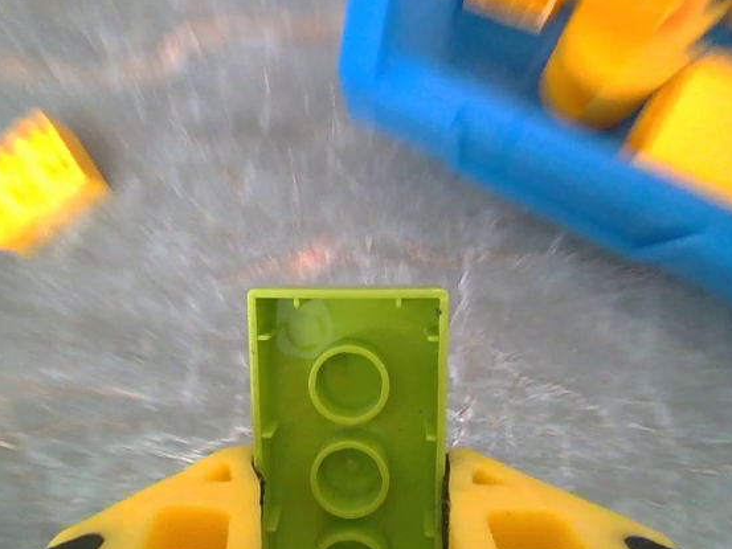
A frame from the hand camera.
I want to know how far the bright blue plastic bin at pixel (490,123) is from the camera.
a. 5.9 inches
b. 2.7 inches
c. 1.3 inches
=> a. 5.9 inches
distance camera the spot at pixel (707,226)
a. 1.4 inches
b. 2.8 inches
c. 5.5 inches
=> c. 5.5 inches
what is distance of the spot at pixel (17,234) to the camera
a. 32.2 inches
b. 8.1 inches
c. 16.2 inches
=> b. 8.1 inches
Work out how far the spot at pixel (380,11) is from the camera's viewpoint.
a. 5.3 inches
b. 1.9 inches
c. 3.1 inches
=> a. 5.3 inches
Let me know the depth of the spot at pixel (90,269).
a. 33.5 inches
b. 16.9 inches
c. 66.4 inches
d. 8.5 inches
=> d. 8.5 inches
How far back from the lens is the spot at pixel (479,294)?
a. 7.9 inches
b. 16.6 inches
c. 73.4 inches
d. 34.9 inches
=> a. 7.9 inches
